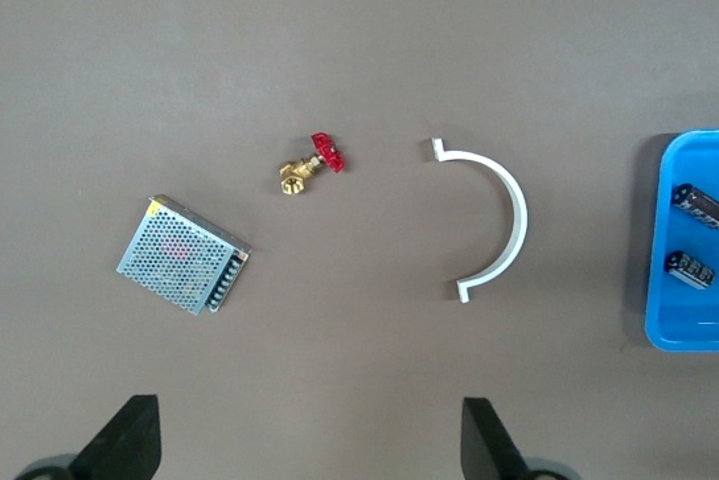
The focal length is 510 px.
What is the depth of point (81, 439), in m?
0.685
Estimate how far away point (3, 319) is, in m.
0.654
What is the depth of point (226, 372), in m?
0.663
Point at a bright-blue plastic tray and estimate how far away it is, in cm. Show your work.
Location: (718, 318)
Endpoints: (703, 130), (703, 349)
Apparent span = 349 - 130 = 219 px
Physical span ~ 26.3 cm
Distance from the camera = focal length * physical span / apparent span = 510 * 26.3 / 219 = 61.2 cm
